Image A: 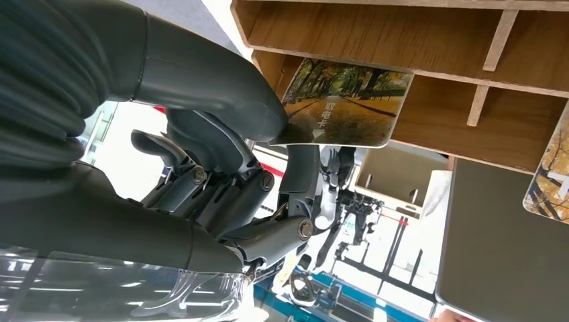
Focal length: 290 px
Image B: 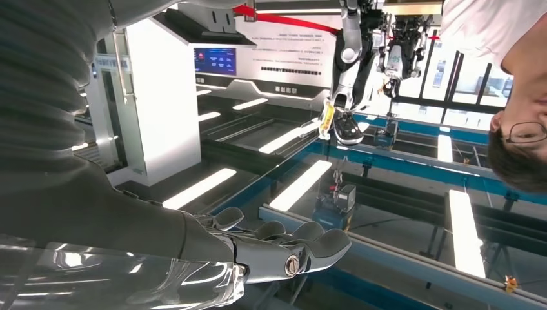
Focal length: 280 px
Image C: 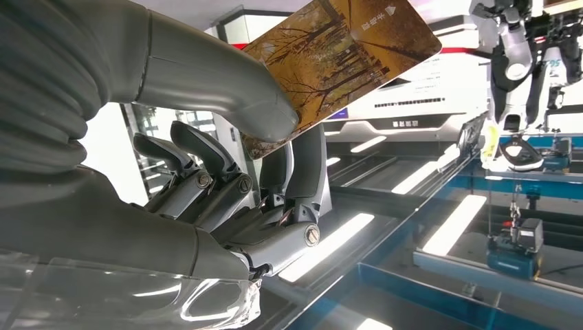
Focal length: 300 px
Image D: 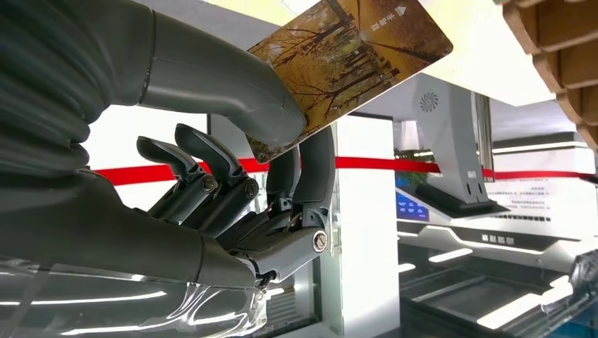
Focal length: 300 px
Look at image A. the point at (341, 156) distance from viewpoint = 207 cm.
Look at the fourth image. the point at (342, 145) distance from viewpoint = 362 cm.
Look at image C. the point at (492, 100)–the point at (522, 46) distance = 33 cm.
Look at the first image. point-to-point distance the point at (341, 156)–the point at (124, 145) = 236 cm.
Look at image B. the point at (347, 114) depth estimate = 195 cm.
